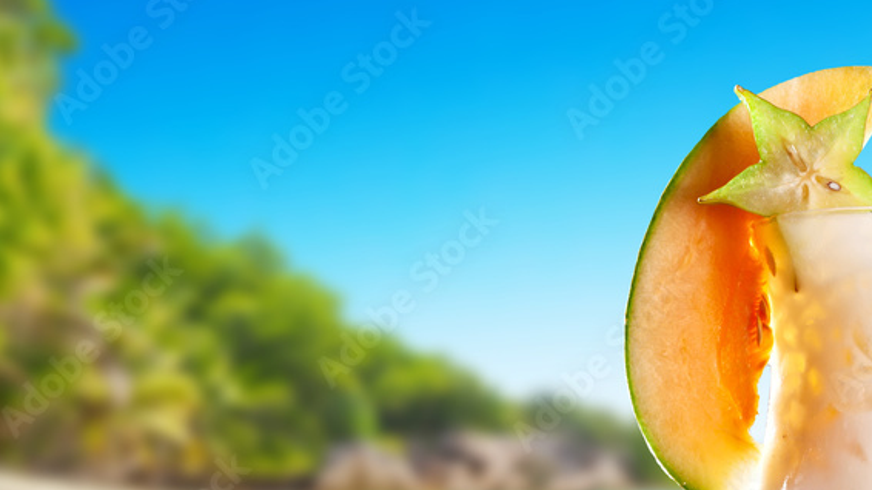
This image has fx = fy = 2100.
| the melon slice near [718, 295]_width | 1.9 inches |
| distance camera to the melon slice near [718, 295] | 28.0 inches |
